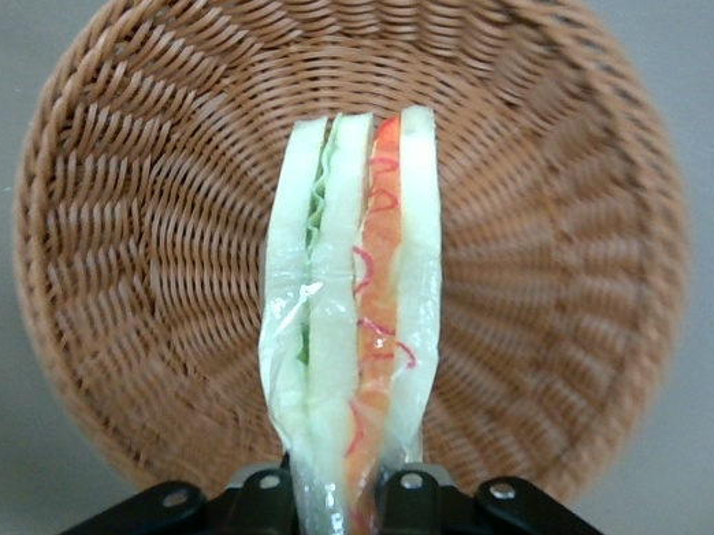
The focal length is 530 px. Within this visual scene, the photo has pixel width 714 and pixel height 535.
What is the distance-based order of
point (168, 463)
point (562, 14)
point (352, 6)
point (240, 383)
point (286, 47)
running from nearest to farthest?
point (562, 14), point (352, 6), point (286, 47), point (168, 463), point (240, 383)

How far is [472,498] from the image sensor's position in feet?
0.377

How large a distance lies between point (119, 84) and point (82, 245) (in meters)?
0.079

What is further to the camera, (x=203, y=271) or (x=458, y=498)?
(x=203, y=271)

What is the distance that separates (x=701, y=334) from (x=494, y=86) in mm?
171

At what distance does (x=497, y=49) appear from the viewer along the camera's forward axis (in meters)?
0.222

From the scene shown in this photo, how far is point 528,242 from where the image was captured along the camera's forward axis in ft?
0.842

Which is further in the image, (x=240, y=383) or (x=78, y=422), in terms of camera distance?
(x=240, y=383)

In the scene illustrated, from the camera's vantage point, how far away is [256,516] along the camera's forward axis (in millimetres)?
105

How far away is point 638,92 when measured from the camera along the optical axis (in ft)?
0.643

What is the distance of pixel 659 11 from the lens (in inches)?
9.48

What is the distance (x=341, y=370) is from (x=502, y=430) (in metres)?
0.170

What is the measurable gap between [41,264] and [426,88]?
19.3cm

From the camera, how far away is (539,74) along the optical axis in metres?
0.218

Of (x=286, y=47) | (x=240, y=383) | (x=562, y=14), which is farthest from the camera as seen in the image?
(x=240, y=383)

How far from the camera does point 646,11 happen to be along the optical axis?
0.241m

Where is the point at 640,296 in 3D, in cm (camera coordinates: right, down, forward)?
(12.1, 1.2, 21.8)

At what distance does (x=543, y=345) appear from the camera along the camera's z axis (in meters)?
0.265

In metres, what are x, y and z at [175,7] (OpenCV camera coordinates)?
(-0.073, -0.105, 0.219)

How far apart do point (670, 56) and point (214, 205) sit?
0.235 m

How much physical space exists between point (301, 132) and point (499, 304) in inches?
5.55

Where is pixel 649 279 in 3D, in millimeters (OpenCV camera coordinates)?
(122, 5, 214)

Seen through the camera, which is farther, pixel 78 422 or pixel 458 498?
pixel 78 422
